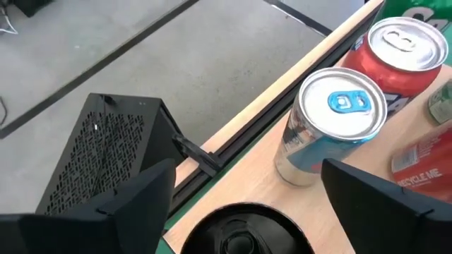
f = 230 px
**Quick sanity check: is the red can at pixel (397, 53) closer than 23 cm to the end effector tips?**
yes

**Approach-axis distance from fingertips to the blue-topped can at pixel (340, 109), please. Measure in cm.**
4.2 cm

**In which direction and by how much should the end effector translate sideways to align with the blue-topped can at pixel (340, 109)? Measure in cm.**
6.0 cm right

**Does the robot need to move its hand up or down, as its camera sees things, to point at the blue-topped can at pixel (340, 109)?**
up

